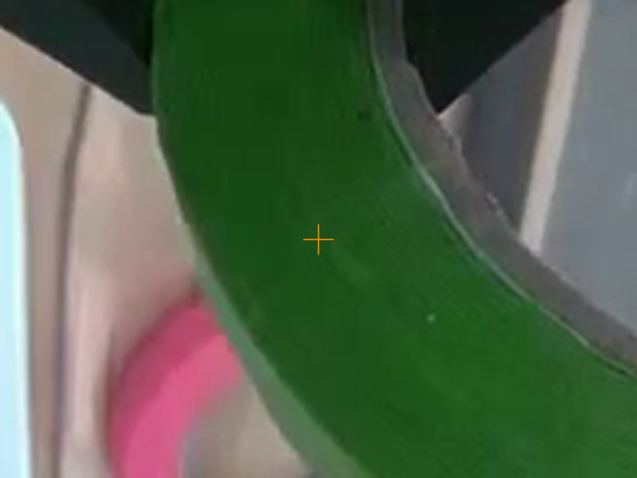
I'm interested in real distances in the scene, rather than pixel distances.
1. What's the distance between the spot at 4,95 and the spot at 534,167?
about 0.188 meters
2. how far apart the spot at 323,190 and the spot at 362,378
about 0.016 meters
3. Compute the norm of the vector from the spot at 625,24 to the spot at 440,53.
about 0.315 meters
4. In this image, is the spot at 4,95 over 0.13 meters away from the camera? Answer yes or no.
yes
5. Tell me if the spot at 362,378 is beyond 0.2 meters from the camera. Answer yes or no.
no
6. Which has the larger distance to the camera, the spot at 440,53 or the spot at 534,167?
the spot at 534,167
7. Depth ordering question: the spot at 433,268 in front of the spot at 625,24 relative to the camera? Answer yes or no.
yes
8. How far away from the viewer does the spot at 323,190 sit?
about 0.087 meters
